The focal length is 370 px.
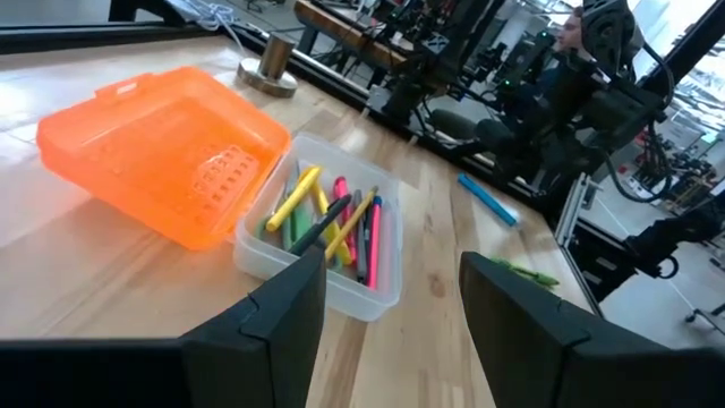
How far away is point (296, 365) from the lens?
80mm

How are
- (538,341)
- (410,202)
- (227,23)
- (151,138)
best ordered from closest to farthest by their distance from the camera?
1. (538,341)
2. (151,138)
3. (410,202)
4. (227,23)

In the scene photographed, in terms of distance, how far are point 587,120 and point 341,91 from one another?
16.79 inches

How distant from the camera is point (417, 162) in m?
0.64

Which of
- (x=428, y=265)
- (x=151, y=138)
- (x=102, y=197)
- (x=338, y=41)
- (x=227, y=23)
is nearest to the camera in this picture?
(x=102, y=197)

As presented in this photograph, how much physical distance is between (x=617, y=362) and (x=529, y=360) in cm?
2.4

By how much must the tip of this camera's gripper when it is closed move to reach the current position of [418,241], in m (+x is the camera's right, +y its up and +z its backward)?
(0.052, -0.021, -0.318)

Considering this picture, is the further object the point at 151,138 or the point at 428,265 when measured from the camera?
the point at 428,265

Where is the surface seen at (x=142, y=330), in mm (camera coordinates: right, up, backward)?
(-126, -70, -206)

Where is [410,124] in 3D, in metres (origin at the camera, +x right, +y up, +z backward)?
(0.090, 0.164, -0.724)

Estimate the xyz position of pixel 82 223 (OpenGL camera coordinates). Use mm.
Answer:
(-187, -11, -241)

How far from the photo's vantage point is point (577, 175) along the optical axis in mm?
707

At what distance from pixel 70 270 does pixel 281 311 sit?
0.702 feet

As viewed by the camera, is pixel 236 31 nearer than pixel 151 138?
No

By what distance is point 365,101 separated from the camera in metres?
0.72

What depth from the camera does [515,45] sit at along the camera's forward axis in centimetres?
283.5

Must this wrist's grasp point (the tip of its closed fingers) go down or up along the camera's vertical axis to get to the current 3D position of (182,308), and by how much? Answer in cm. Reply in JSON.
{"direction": "down", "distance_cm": 4.4}

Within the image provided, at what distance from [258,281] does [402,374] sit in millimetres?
126

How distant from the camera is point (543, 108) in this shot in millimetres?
519

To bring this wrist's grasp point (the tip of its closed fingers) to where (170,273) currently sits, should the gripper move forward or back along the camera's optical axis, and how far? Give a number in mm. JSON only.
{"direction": "forward", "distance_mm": 134}

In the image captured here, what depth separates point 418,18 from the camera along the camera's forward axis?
67.0cm

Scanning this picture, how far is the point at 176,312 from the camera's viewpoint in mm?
224

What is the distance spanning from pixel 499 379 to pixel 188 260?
0.23 m

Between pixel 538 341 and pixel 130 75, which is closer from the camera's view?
pixel 538 341

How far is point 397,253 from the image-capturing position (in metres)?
0.32

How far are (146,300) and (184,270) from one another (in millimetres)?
34

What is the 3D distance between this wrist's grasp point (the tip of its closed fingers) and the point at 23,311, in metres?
0.20
